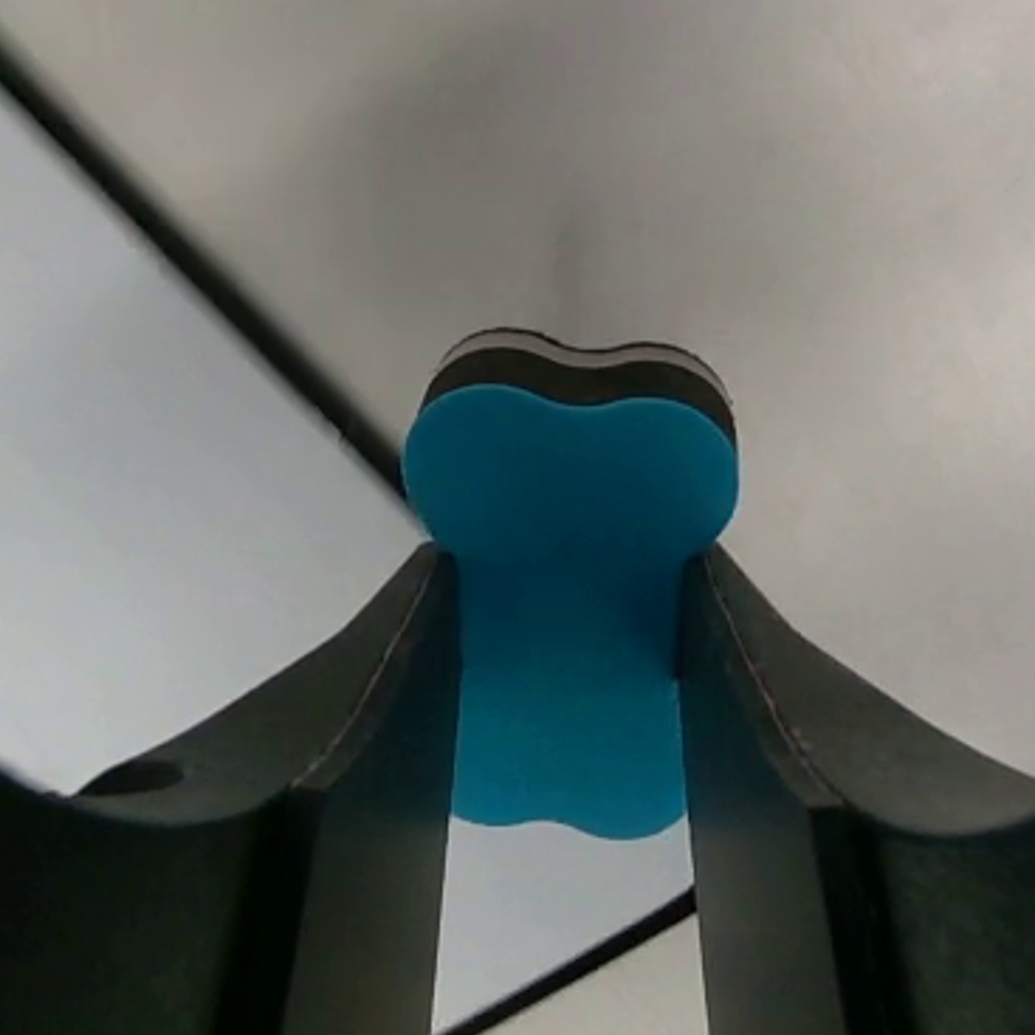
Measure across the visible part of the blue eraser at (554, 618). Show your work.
Physical size ≈ 6.7 cm
Edge pixels: (532, 818), (584, 350)
Apparent size = √((584 − 532)² + (818 − 350)²) = 471 px
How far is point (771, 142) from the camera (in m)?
0.187
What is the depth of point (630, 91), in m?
0.186
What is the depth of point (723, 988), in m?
0.106
